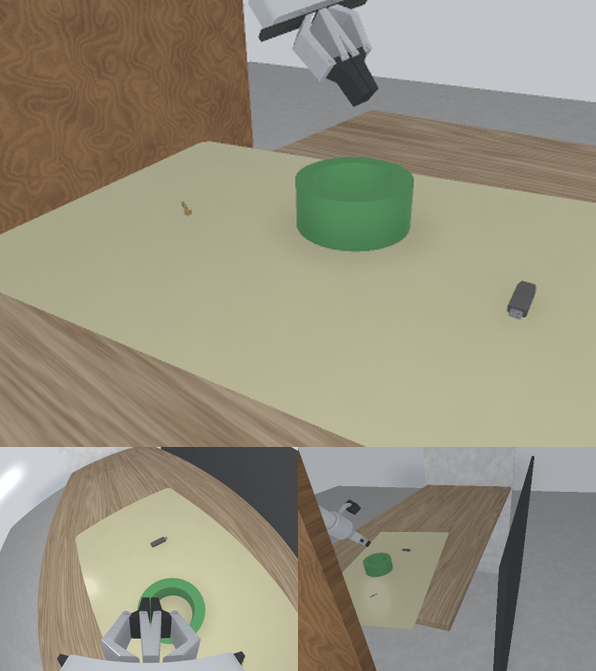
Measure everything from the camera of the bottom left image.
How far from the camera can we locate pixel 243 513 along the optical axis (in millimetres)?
344

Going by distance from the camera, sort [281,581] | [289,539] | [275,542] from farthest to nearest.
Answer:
[289,539] → [275,542] → [281,581]

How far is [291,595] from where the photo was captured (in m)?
0.194

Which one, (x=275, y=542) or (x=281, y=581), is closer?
(x=281, y=581)

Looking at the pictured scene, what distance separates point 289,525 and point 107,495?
2.391 feet

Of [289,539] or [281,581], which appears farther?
[289,539]

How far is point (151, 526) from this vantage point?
38.0 centimetres

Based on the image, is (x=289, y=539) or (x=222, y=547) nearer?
(x=222, y=547)

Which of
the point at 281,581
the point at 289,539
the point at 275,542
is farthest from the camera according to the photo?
the point at 289,539

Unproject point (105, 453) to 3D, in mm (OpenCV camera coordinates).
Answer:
(-397, -948, 983)

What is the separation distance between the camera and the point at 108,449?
37.88 inches

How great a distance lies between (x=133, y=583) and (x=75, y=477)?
105.3cm

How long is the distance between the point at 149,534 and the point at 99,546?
0.478ft

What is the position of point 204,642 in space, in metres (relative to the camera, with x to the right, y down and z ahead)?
(0.099, 0.150, 0.207)

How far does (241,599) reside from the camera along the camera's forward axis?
9.04 inches

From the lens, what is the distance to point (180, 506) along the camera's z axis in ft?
1.322

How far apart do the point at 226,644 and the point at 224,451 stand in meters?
0.742

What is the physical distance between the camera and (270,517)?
1.308 feet

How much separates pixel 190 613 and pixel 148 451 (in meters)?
1.048

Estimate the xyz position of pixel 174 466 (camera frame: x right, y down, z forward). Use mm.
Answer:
(120, -451, 579)

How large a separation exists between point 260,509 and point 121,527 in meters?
0.560

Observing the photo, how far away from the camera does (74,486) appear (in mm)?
742

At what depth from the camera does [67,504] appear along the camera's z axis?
610 millimetres
